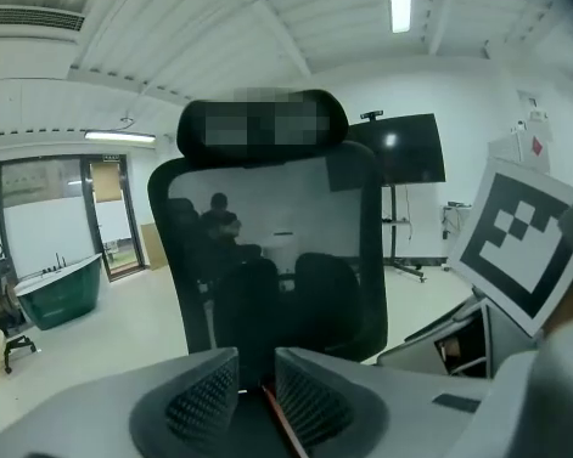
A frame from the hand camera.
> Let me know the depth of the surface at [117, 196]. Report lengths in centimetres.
396 cm
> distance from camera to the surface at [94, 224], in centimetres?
333 cm
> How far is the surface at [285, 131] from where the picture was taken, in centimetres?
43 cm
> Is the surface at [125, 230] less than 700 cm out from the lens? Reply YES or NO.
YES
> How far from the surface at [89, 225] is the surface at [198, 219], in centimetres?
548 cm
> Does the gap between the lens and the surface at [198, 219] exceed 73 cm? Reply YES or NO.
NO
